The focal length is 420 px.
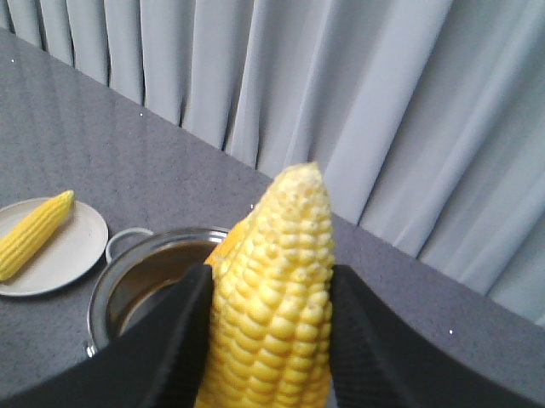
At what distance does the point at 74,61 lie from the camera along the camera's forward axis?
3.645 feet

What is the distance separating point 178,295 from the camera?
94 mm

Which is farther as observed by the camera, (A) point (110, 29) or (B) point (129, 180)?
(A) point (110, 29)

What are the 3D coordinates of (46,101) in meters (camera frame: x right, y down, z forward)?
(-0.523, -0.208, 0.983)

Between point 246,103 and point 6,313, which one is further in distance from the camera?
point 246,103

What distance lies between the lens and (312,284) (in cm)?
10.7

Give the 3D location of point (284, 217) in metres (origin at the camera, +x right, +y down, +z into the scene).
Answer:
(0.004, 0.007, 0.107)

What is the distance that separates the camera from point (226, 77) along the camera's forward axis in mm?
835

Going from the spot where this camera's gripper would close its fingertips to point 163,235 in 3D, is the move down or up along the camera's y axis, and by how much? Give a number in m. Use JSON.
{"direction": "down", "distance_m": 0.031}

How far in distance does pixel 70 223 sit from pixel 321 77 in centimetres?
48.8

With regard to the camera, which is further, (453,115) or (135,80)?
(135,80)

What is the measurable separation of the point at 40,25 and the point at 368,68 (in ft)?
3.048

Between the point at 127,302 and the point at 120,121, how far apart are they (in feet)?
1.844

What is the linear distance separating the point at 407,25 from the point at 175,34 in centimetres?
47.5

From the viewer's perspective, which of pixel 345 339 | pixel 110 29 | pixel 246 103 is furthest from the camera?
pixel 110 29

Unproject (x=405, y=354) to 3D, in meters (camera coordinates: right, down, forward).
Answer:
(0.023, 0.029, 0.073)

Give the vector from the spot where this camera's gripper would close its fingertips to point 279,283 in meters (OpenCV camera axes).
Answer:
(0.002, -0.006, -0.015)

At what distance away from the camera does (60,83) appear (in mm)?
1051

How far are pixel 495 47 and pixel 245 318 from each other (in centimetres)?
58.3

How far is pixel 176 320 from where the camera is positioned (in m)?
0.084

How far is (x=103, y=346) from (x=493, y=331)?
594 millimetres

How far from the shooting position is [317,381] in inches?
4.35

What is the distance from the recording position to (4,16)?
1.196 metres

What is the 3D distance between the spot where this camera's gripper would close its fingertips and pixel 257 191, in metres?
0.732

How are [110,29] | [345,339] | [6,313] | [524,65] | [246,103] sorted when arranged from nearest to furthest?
[345,339] < [524,65] < [6,313] < [246,103] < [110,29]

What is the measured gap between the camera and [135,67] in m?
0.967

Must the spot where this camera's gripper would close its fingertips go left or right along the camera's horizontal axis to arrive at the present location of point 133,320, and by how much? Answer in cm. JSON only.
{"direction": "left", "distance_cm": 17.5}
